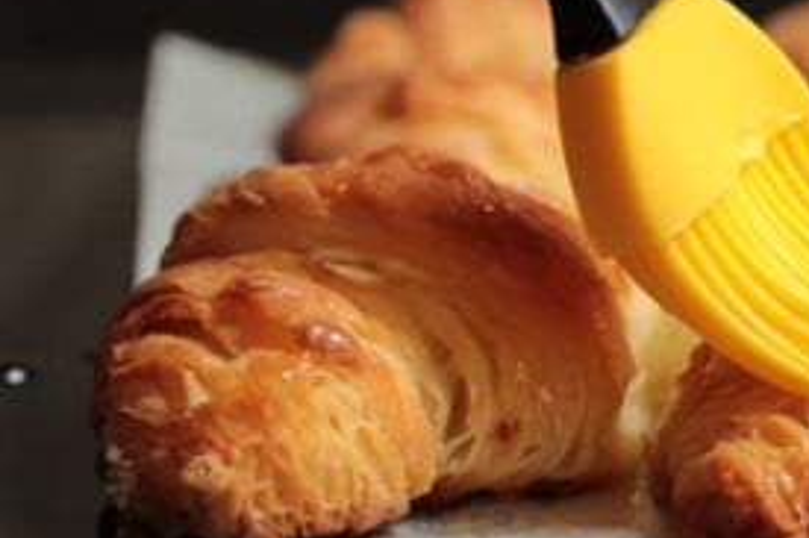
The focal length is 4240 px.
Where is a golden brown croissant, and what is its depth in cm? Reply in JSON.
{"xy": [360, 357], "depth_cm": 75.4}
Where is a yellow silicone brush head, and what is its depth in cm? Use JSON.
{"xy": [745, 210], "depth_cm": 74.8}
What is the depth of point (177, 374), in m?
0.74
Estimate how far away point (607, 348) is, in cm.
78.3
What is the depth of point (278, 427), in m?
0.74
